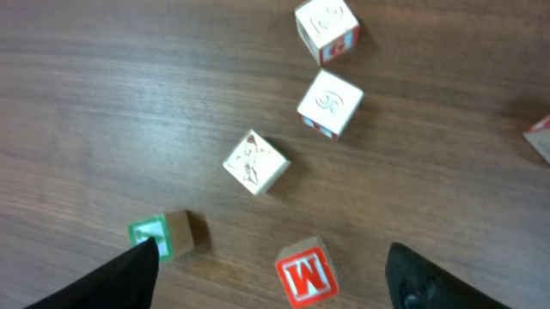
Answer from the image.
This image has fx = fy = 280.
Your fingertips get to the wooden block seen at x=306, y=270 if you move the hand 2.0 centimetres right, 6.0 centimetres down and 4.9 centimetres forward.
With respect to the fingers, the green-edged block seen at x=151, y=227 is located on the left.
Depth-wise, along the approach, the green-edged block seen at x=151, y=227 lies in front of the fingers by 7.3 centimetres.
